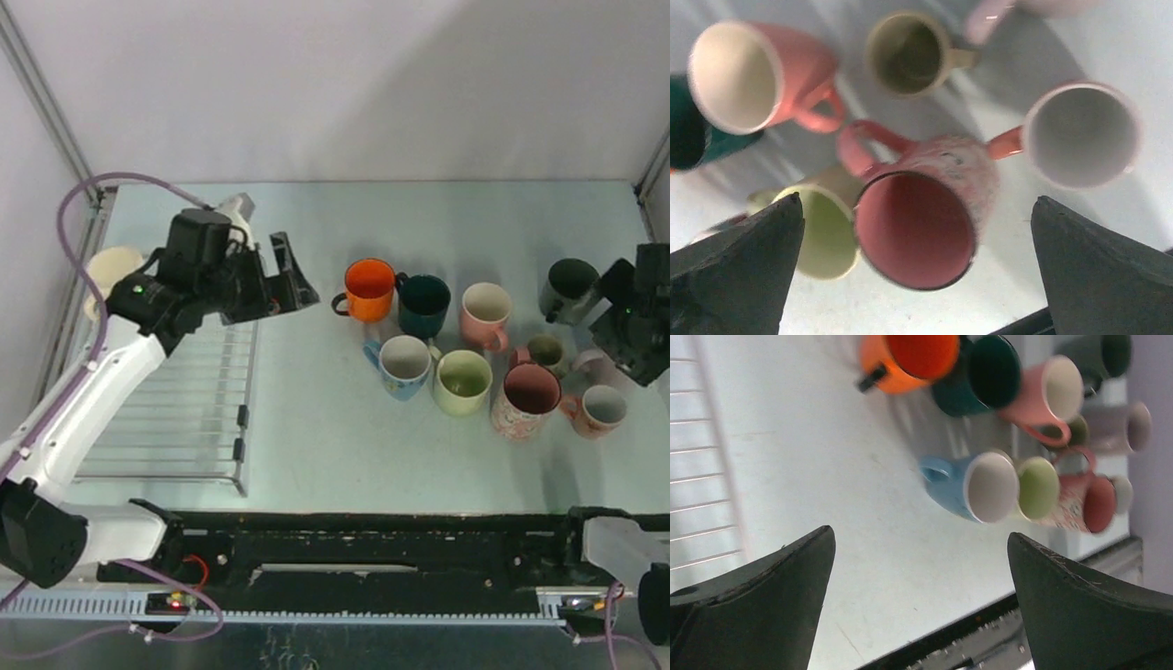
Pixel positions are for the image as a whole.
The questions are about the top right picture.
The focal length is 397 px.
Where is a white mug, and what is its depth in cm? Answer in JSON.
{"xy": [1080, 134], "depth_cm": 30.5}
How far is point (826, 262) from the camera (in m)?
0.353
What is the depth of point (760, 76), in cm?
36.2
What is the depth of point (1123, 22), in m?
0.293
